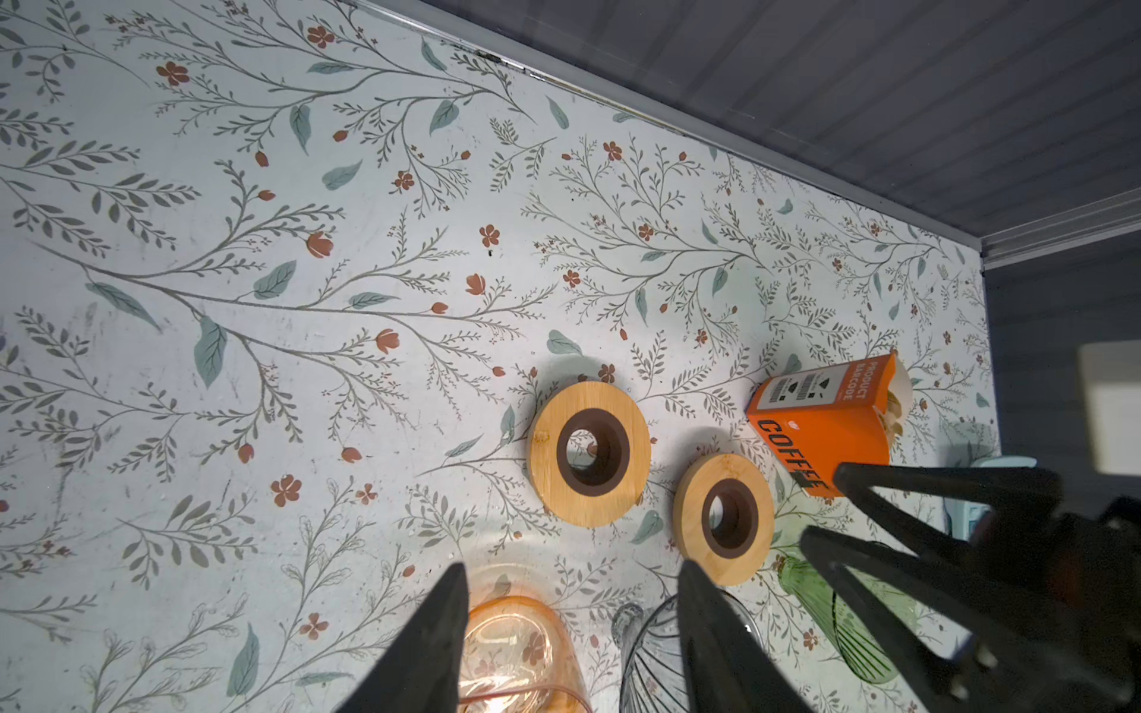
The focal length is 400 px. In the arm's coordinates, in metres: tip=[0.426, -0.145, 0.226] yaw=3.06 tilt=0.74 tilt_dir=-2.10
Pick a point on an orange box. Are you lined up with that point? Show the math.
Orange box: at (818, 412)
Spot straight below the gripper: (458, 490)
Offset right in the image ≈ 0.272 m
Offset up in the image ≈ 0.051 m
Image right, in the arm's axes = (cos(yaw), sin(yaw)) = (cos(3.06), sin(3.06)) = (-0.997, 0.082)
Image up, in the arm's axes = (-sin(yaw), cos(yaw)) = (-0.082, -0.997)
Move = offset right × image right + offset up × image up = 0.272 × (-0.997, 0.082) + 0.051 × (-0.082, -0.997) = (-0.275, -0.029) m
Goal = tip + move = (0.426, -0.145) + (-0.275, -0.029) = (0.151, -0.174) m
Length of the move = √((-0.275)² + (-0.029)²) = 0.277 m
Lined up (within 0.02 m)? 0.277 ≥ 0.02, so no
